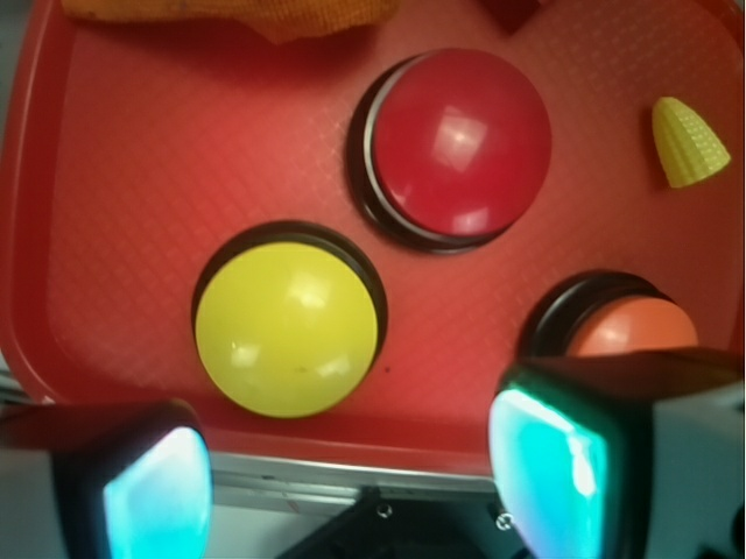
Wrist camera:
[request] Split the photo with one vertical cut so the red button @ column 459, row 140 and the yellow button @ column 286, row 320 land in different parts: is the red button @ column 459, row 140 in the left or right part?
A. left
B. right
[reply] B
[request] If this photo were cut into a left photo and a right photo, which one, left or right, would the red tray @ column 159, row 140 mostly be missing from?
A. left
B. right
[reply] B
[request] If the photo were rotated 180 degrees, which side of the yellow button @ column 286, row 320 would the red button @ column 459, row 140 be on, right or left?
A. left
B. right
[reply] A
